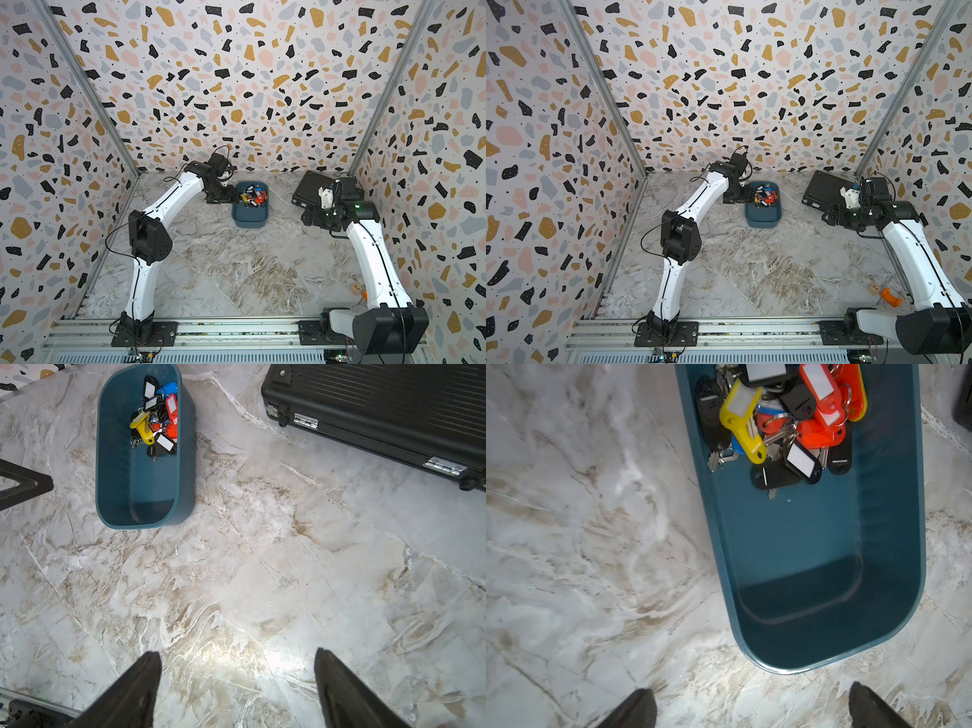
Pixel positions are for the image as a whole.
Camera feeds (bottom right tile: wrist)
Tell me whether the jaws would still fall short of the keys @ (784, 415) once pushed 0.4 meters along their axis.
Nope
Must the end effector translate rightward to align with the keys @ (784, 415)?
Yep
